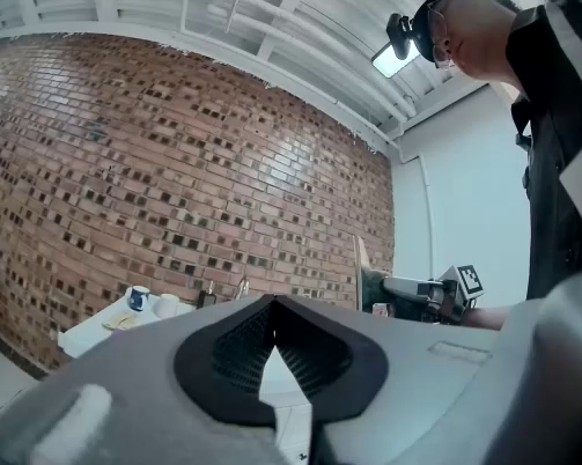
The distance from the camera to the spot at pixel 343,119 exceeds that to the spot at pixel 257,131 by 45.8cm.
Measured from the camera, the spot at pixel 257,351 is 9.2cm away.
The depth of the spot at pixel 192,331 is 6.6cm.
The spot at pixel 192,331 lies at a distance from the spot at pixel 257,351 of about 4.3cm.
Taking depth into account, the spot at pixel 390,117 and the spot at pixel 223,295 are 240.2cm apart.
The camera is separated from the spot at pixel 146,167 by 68.2cm.
